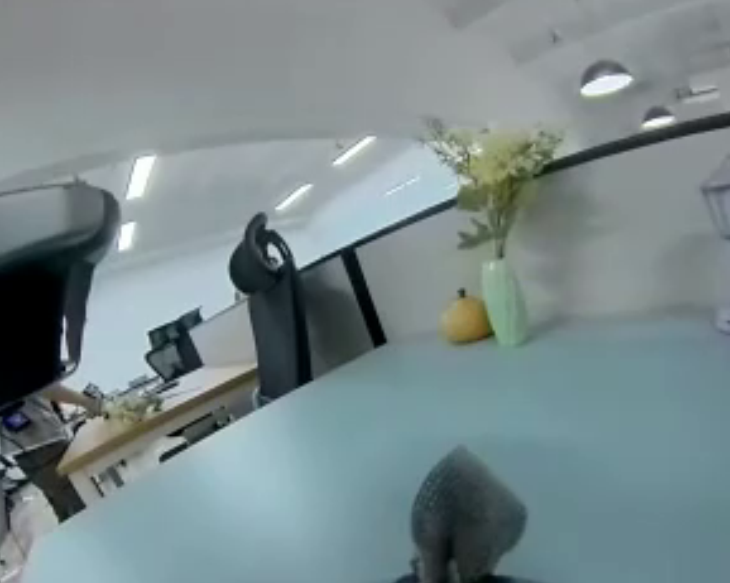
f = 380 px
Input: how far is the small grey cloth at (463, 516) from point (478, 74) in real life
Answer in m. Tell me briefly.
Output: The estimated distance from the small grey cloth at (463, 516) to point (478, 74) is 4.83 m.
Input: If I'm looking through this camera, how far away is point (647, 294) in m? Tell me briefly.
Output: The estimated depth of point (647, 294) from the camera is 0.45 m.
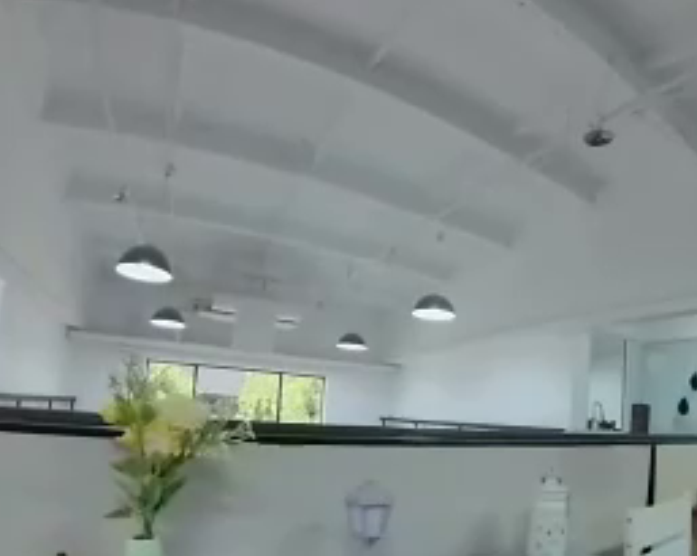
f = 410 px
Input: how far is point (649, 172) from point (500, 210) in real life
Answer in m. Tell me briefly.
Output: The estimated distance from point (649, 172) to point (500, 210) is 1.82 m.
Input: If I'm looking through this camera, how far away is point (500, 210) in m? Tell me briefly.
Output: The estimated depth of point (500, 210) from the camera is 4.89 m.
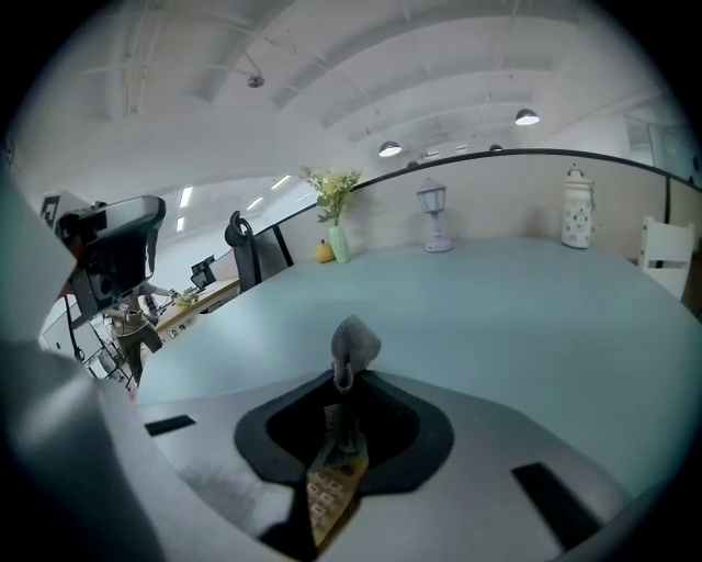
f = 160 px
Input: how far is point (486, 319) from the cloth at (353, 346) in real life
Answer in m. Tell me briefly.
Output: The estimated distance from point (486, 319) to the cloth at (353, 346) is 0.16 m.
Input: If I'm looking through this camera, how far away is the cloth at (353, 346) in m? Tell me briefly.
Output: The estimated depth of the cloth at (353, 346) from the camera is 0.10 m.
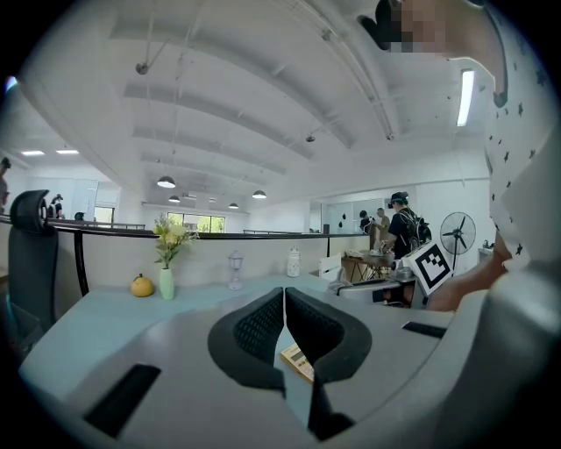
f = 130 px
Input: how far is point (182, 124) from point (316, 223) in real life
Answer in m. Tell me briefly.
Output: The estimated distance from point (182, 124) to point (316, 223) is 5.28 m.
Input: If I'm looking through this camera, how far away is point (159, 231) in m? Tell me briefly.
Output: The estimated depth of point (159, 231) from the camera is 0.39 m.
